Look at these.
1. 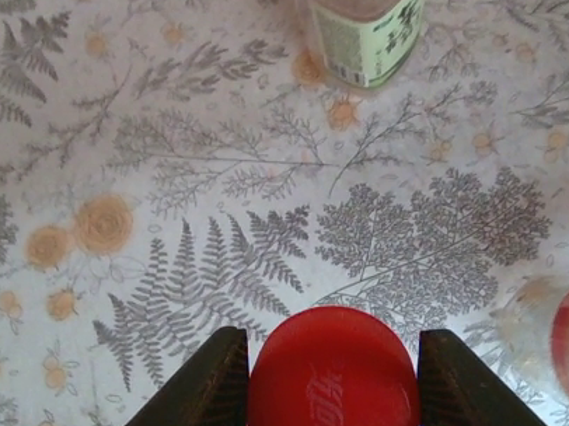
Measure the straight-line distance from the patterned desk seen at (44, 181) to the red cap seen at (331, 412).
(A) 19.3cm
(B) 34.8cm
(B)
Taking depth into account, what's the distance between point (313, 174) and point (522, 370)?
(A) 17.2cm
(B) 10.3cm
(A)
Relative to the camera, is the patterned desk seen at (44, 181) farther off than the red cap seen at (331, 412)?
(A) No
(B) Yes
(B)
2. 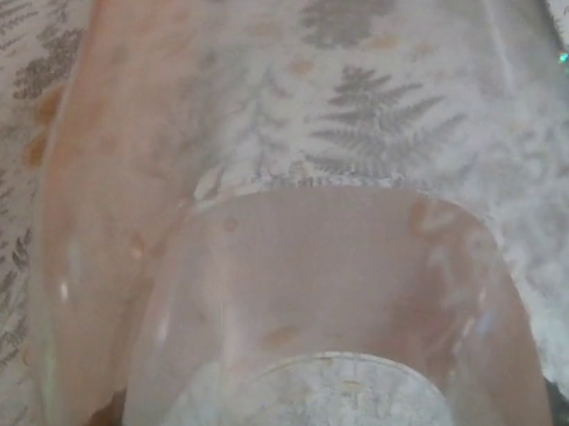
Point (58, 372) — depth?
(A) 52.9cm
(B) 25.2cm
(B)
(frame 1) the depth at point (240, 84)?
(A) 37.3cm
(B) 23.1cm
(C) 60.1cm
(A)
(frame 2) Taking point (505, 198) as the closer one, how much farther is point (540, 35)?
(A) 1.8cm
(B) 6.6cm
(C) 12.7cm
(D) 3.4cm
(B)
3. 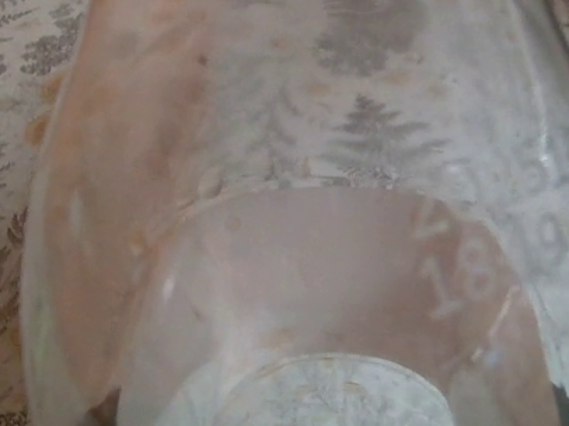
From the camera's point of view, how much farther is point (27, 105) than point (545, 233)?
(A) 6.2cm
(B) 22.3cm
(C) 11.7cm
(C)
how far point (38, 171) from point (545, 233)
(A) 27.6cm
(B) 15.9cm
(A)
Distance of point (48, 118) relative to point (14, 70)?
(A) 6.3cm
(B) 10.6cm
(A)
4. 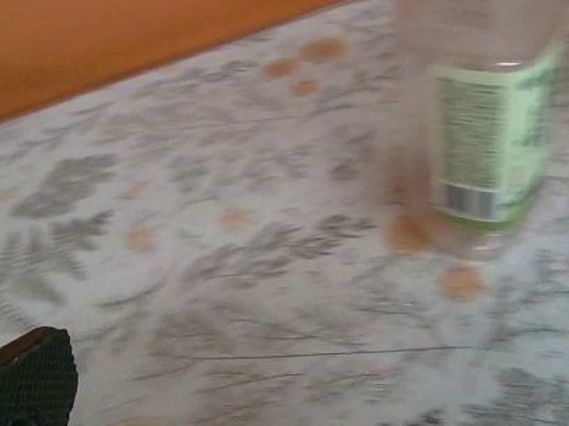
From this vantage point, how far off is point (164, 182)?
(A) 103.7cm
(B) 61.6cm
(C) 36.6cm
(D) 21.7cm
(C)
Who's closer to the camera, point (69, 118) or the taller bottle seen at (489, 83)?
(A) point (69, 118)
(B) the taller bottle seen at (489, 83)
(B)
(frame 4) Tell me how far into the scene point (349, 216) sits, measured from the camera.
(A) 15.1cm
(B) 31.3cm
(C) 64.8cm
(B)
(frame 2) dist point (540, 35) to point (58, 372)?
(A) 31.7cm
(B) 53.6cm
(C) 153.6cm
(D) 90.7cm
(A)
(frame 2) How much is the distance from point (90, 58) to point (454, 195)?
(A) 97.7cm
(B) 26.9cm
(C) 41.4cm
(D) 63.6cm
(B)
